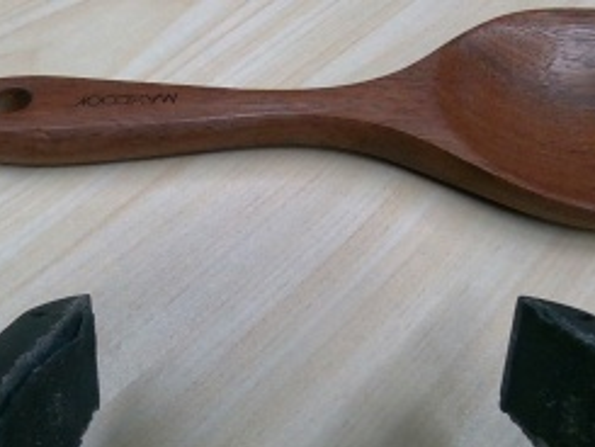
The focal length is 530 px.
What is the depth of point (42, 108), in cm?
13.4
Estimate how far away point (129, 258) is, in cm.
13.1
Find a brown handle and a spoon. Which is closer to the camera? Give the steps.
Brown handle: pixel (25, 120), depth ~ 13.3 cm
Spoon: pixel (574, 112), depth ~ 15.3 cm
Comparison: 13.3 < 15.3
Closer to the camera: brown handle
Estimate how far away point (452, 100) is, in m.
0.142
